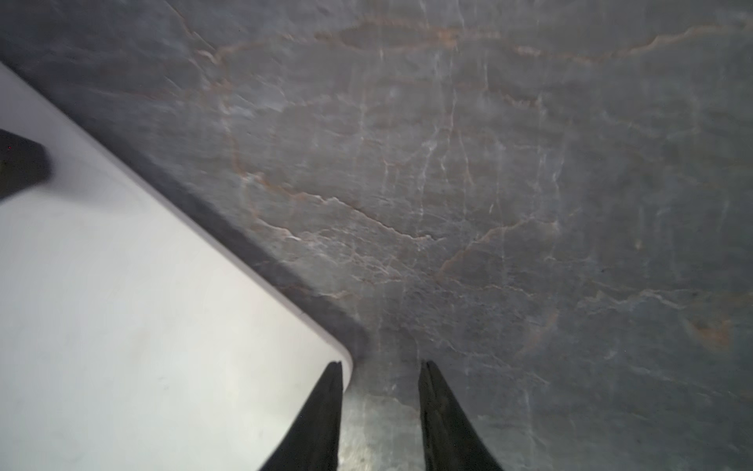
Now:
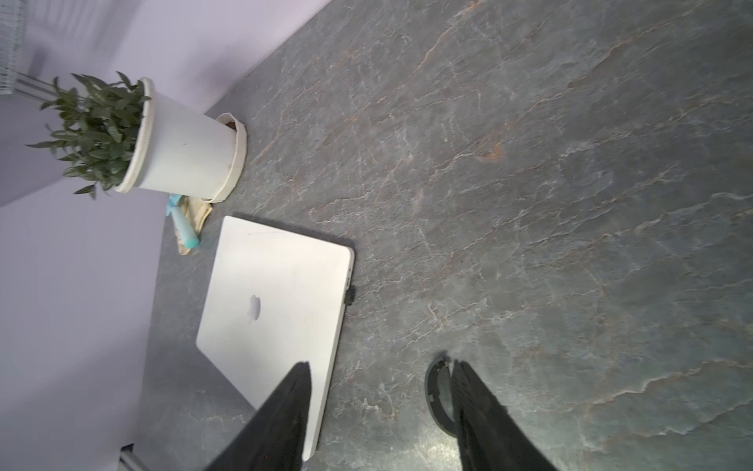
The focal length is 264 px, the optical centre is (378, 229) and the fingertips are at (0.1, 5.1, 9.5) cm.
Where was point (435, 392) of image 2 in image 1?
out of view
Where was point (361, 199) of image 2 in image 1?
[406, 241]
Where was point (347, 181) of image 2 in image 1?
[381, 175]
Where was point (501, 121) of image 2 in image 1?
[745, 283]
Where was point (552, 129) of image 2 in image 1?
out of view
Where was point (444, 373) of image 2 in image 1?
out of view
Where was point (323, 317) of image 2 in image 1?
out of view
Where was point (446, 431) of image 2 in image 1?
out of view
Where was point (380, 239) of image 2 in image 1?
[426, 363]
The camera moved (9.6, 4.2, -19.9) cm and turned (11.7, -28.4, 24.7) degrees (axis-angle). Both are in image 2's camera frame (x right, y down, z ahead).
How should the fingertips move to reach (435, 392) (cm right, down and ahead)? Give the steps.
Same point in image 1: out of view, so can't triangulate
Estimated depth ≈ 22.1 cm
Right of the camera ≈ 4.8 cm
Down from the camera ≈ 12.7 cm
Offset = (right, down, depth) − fingertips = (4.8, 12.7, 22.1) − (0.1, 5.1, 9.5) = (4.7, 7.6, 12.6) cm
Would the fingertips close on that exact spot? no
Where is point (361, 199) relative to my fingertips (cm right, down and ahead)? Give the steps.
Same point in image 1: (406, 241)
Lens distortion: small
With the camera's turn undone = (406, 241) rotated by (-11.7, 28.4, -24.7) degrees = (575, 255)
Parallax in x = 575 − 361 = 214 px
Pixels from centre = 575 − 378 = 197 px
Depth = (focal length × move right − pixels from centre × move ahead) / parallax = (264 × 9.6 − 197 × (-19.9)) / 214 = (2534.4 − (-3920.3)) / 214 = 6454.7 / 214 = 30.2 cm
Right of the camera ≈ -1.9 cm
Down from the camera ≈ -3.2 cm
Offset = (right, down, depth) − fingertips = (-1.9, -3.2, 30.2) − (0.1, 5.1, 9.5) = (-2.0, -8.3, 20.7) cm
Would the fingertips close on that exact spot? no
